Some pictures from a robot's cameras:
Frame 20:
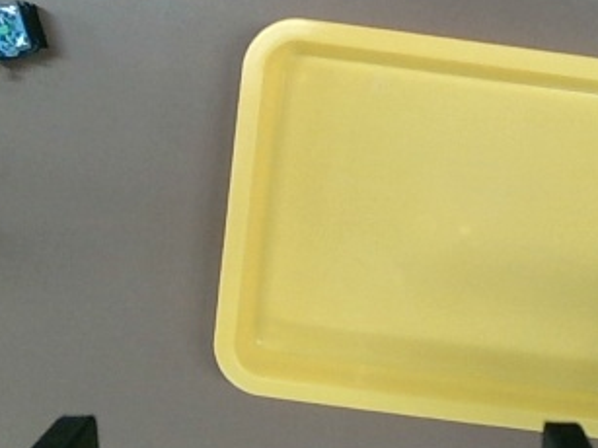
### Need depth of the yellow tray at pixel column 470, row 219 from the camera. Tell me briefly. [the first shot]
53.4 centimetres, roughly.

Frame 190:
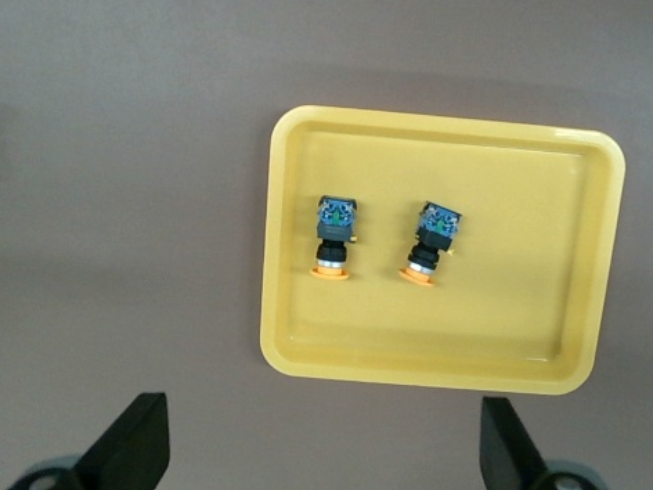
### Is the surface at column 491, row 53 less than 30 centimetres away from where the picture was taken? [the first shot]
no

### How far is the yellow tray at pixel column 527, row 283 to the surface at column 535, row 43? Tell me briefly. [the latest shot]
23.6 centimetres

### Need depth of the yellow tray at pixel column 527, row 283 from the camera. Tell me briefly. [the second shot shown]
About 53.6 centimetres.

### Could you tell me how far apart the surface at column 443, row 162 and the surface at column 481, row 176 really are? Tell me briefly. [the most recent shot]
approx 4.1 centimetres

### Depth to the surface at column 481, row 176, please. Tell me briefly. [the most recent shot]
Around 51.6 centimetres.

